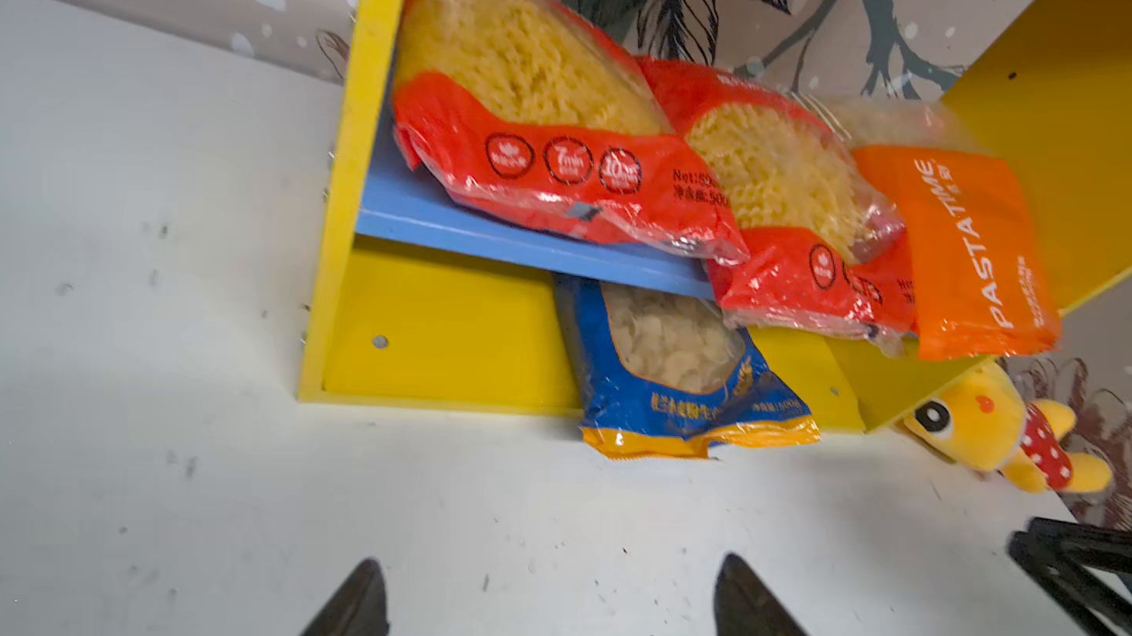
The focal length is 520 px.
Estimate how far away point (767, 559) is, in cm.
36.6
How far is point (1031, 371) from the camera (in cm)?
67.6
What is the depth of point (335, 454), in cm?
29.0
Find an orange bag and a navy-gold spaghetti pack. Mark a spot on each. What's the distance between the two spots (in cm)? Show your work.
Orange bag: at (987, 311), depth ≈ 33.3 cm
Navy-gold spaghetti pack: at (682, 388), depth ≈ 36.5 cm
Offset in the image plane ≈ 19.3 cm
Depth offset = 36.5 - 33.3 = 3.2 cm
Distance = sqrt(offset in the image plane^2 + depth offset^2) = sqrt(19.3^2 + 3.2^2) = 19.6 cm
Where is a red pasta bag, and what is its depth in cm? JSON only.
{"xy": [532, 120], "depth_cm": 23.3}
